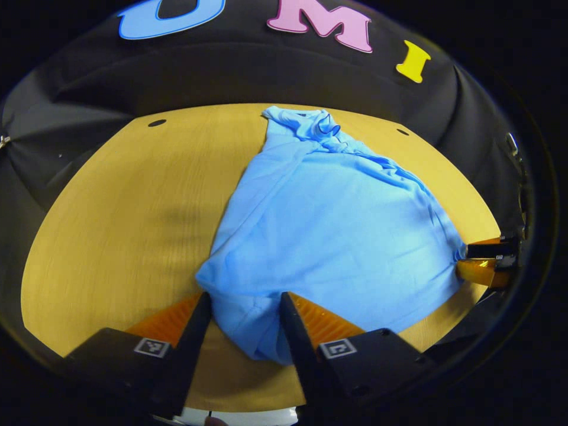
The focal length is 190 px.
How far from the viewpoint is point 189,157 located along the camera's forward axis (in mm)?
267

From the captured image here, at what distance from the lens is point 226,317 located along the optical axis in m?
0.116

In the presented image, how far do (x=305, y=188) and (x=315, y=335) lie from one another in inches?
7.21

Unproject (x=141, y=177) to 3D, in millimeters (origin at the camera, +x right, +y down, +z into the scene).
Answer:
(-210, -63, 221)

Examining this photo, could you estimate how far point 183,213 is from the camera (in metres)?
0.188

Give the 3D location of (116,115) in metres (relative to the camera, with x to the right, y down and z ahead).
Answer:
(-0.511, -0.373, 0.346)

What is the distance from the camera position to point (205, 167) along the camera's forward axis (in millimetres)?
250

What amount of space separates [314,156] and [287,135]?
0.075m

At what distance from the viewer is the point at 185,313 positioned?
0.093 meters

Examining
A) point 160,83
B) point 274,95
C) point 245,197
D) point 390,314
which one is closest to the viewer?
point 390,314

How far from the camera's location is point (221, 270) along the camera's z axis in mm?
143

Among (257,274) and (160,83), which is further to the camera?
(160,83)

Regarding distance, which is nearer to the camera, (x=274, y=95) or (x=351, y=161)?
(x=351, y=161)

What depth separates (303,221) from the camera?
0.195 metres

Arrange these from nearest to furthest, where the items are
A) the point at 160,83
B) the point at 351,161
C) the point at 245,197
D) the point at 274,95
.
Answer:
1. the point at 245,197
2. the point at 351,161
3. the point at 160,83
4. the point at 274,95

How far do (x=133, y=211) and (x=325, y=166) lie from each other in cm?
27.1

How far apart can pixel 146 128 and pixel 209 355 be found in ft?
1.814

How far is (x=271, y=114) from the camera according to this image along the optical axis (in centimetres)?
40.5

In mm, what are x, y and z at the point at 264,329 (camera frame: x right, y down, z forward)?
(-9, 96, 114)

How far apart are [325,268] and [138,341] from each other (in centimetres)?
15.3

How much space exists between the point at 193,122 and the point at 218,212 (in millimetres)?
350

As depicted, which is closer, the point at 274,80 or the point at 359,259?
the point at 359,259

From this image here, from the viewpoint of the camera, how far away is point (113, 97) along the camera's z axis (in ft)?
0.918
